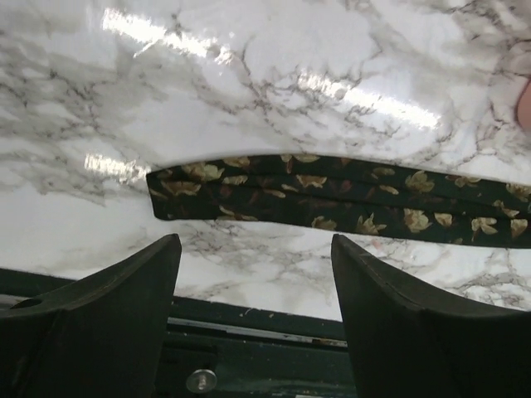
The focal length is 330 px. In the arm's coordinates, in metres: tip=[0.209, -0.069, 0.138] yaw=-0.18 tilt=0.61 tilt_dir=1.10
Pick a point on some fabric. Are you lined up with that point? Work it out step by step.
Fabric: at (325, 192)
Where the gripper would land if it went straight down: (230, 184)
Offset right in the image ≈ 0.083 m
Offset up in the image ≈ -0.012 m
Image right, in the arm's axes = (cos(yaw), sin(yaw)) = (cos(-0.18), sin(-0.18)) = (0.984, -0.179)
Image up, in the arm's axes = (-sin(yaw), cos(yaw)) = (0.179, 0.984)
Move = offset right · image right + offset up · image up = 0.083 · (0.984, -0.179) + (-0.012) · (0.179, 0.984) = (0.080, -0.027) m
New position = tip + move = (0.209, -0.069) + (0.080, -0.027) = (0.289, -0.096) m
Distance to move = √(0.080² + (-0.027)²) = 0.084 m
Lined up (within 0.02 m)? 0.084 ≥ 0.02, so no
